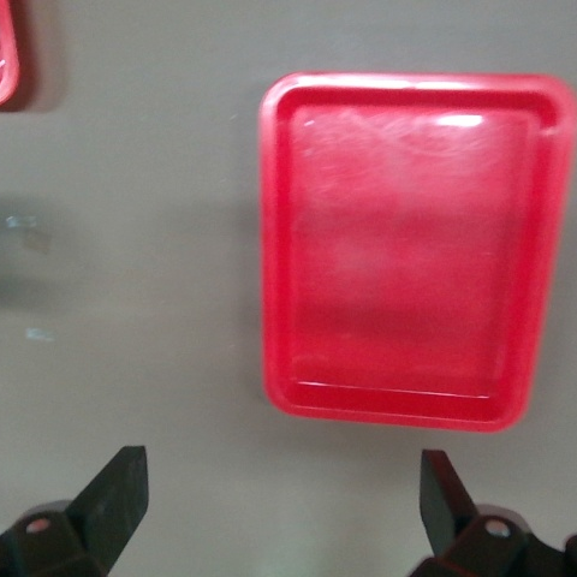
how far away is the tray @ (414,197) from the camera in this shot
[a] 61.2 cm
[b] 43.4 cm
[b] 43.4 cm
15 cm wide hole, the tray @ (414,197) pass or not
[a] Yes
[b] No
[b] No
